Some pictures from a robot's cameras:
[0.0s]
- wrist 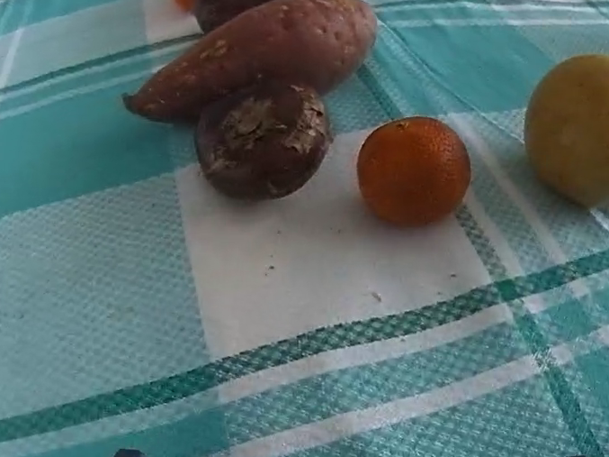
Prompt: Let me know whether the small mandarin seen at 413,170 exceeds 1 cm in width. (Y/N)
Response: Y

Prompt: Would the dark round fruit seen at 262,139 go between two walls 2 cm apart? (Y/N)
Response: N

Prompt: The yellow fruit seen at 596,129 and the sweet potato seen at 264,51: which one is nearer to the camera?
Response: the yellow fruit

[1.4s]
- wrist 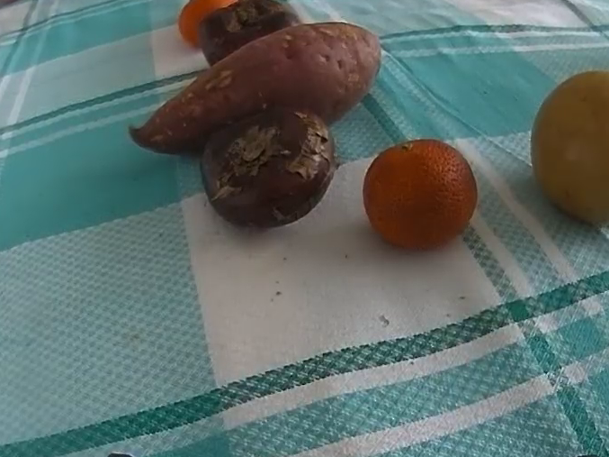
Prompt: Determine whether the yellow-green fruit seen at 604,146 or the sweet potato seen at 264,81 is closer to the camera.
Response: the yellow-green fruit

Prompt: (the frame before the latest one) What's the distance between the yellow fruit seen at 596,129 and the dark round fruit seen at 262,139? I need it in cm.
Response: approx. 9.7 cm

